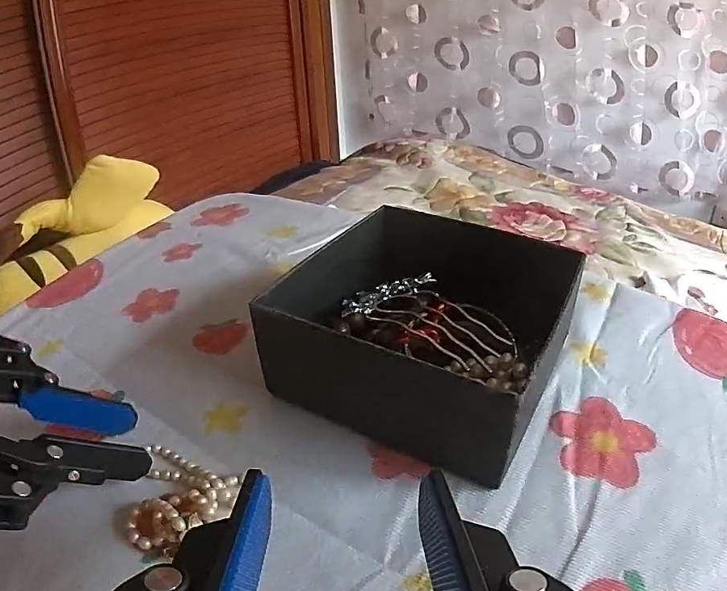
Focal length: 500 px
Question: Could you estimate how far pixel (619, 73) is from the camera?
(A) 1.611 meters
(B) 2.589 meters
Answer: (A)

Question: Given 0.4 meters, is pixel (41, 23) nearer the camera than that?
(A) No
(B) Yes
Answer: (A)

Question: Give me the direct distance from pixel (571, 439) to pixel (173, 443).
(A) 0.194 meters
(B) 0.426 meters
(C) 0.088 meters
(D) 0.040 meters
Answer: (A)

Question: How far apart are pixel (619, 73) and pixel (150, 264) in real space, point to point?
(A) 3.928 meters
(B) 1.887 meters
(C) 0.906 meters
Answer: (B)

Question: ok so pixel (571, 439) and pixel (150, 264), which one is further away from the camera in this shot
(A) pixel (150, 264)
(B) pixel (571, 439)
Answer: (A)

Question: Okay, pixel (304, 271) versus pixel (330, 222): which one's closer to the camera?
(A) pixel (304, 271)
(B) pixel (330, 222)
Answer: (A)

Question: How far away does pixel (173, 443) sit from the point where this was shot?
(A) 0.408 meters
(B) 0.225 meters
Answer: (B)

